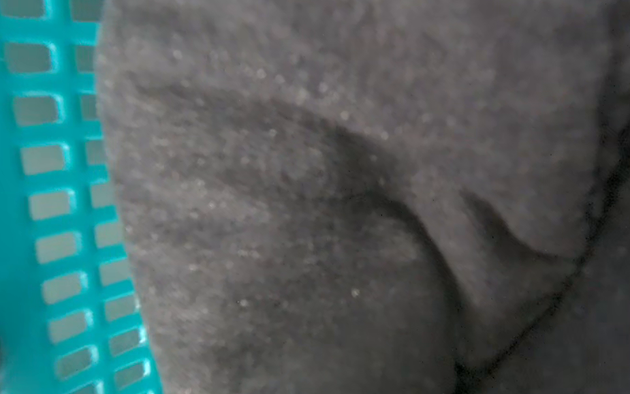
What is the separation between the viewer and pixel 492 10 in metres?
0.05

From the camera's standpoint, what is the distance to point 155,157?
6.5 centimetres

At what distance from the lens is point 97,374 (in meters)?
0.13

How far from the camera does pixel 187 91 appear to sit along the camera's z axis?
0.201 ft

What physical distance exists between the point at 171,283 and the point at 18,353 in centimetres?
7.0

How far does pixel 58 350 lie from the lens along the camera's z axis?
119 millimetres

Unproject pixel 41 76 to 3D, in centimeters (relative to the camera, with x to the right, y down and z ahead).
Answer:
(-6.2, -2.5, 10.7)

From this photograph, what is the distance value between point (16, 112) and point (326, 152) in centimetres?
8.8

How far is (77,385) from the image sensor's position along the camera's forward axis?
0.13 meters

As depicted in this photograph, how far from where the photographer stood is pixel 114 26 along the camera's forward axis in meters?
0.07

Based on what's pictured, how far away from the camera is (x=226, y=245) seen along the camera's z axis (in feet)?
0.21

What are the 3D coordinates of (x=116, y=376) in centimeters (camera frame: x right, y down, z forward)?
(-6.0, 5.1, 13.7)

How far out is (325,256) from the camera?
0.06 m

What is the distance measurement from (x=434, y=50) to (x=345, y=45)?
0.035 feet

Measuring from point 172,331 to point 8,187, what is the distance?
0.200ft

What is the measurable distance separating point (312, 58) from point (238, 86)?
1.0cm

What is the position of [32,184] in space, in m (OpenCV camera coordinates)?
(-0.065, -0.002, 0.107)
